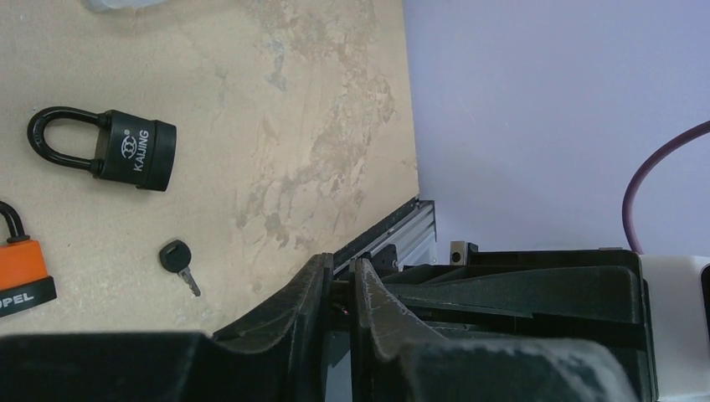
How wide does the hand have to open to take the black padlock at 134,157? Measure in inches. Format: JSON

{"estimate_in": 1.9}

